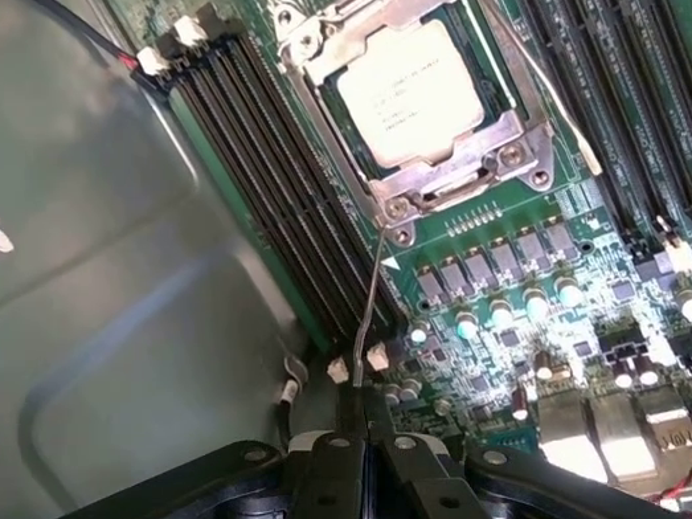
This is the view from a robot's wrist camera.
Tell which is farther away: the point at (442,315) or the point at (135,343). Tell me briefly. Farther: the point at (442,315)
What depth would a depth sensor at the camera report for the point at (3,450)? Round it. Answer in a sentence. That's 0.12 m.
Quick one: depth of the point at (367,348)? Round it. Tell me briefly. 0.23 m from the camera.
What's the range from the camera to the point at (322,363)? Round it. Tell me briefly. Depth: 0.25 m.
Measure how much further back the point at (48,265) is relative to the point at (172,509). Round it. Tell me briefly. 0.06 m behind.
how far is the point at (442,315) from the point at (48,265) in real life
Round it. Tell me briefly. 0.15 m or so.
Can you measure the point at (135,343) to the point at (3,450)? Round it. Answer in a sentence. It's about 0.05 m.
